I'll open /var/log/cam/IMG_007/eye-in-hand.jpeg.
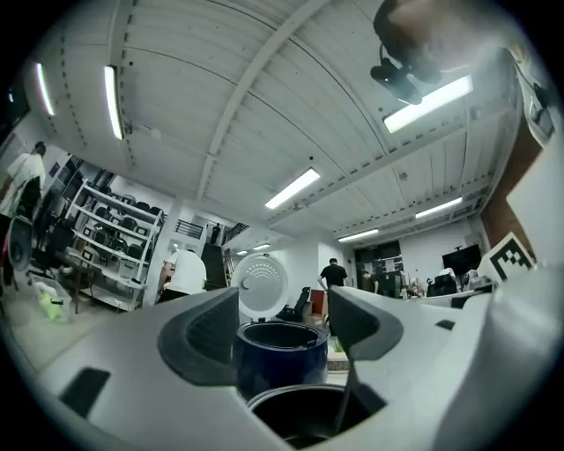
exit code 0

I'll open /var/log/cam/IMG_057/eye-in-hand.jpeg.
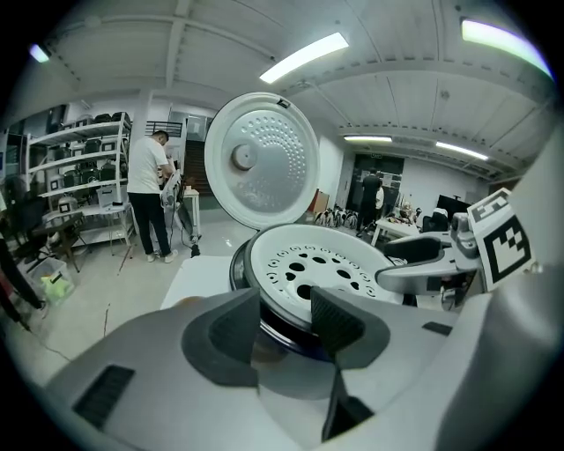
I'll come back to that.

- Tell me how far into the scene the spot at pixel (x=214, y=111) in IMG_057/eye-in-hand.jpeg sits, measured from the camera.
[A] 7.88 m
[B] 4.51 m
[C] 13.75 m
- B
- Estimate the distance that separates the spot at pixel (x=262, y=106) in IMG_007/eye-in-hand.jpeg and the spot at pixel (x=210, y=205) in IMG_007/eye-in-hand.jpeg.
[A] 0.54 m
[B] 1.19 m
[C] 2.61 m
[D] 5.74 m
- C
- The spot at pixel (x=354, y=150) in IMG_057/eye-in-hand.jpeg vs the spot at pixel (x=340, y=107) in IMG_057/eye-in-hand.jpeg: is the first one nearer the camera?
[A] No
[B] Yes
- A
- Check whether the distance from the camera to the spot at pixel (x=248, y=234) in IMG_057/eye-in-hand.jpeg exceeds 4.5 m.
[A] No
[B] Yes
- A
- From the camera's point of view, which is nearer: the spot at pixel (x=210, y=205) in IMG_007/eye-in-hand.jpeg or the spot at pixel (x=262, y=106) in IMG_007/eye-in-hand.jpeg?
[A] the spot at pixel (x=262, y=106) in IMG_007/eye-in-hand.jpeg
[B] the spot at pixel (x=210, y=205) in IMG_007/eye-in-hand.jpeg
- A
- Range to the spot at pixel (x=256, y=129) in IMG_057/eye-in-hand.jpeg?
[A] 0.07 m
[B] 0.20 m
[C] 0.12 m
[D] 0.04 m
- B
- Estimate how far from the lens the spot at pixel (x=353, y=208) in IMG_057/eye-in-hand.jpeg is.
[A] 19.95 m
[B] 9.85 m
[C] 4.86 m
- C
